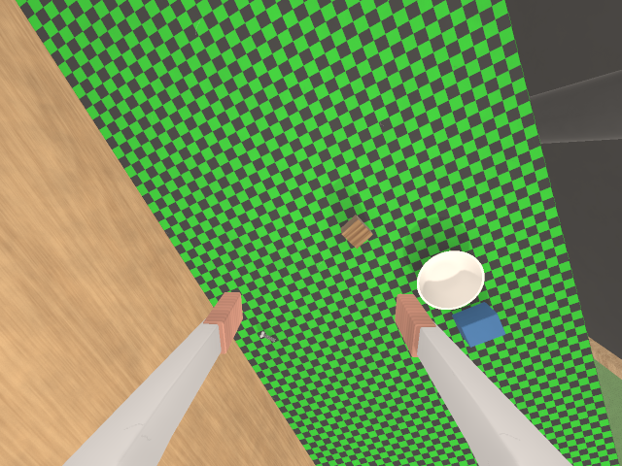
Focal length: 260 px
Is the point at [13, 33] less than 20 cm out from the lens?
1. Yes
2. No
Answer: 2
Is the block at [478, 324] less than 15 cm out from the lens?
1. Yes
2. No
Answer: 2
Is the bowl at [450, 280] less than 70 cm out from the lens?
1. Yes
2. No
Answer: 1
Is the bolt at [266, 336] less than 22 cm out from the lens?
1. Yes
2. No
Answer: 2
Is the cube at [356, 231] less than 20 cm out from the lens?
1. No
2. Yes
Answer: 1
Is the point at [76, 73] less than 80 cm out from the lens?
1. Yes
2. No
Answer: 1
